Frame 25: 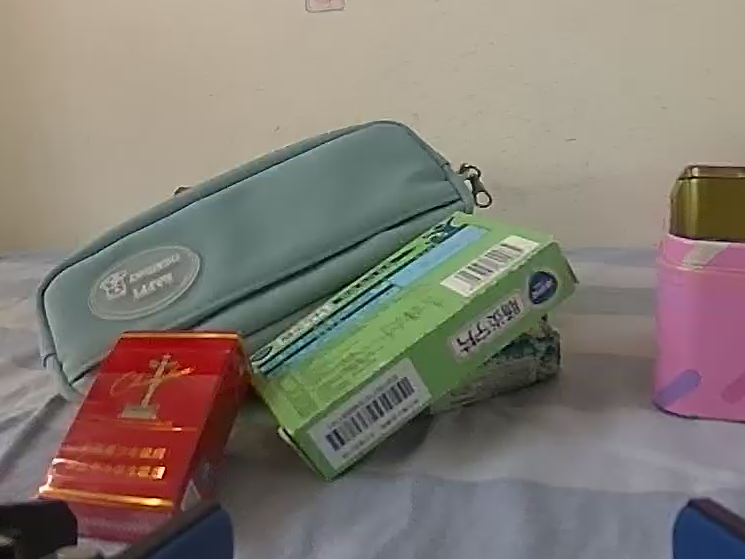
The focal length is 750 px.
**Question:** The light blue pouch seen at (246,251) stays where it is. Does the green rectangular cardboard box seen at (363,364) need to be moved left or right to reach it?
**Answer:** left

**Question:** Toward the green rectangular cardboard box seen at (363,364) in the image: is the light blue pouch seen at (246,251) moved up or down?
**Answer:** down

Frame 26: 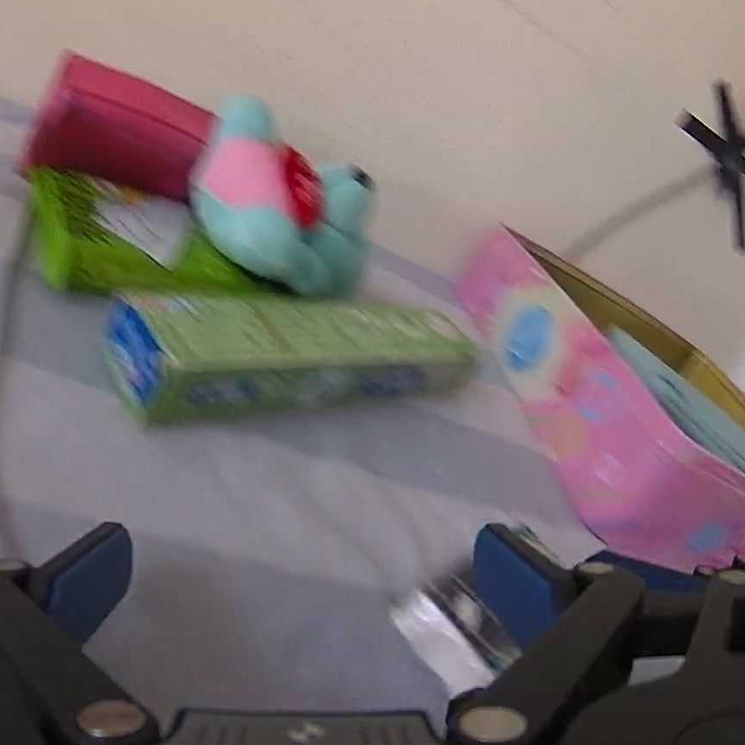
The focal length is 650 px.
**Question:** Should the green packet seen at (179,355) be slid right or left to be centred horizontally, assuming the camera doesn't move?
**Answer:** right

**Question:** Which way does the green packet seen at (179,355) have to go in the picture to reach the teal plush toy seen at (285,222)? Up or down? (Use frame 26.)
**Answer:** up

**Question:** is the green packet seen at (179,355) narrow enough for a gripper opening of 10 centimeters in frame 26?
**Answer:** yes

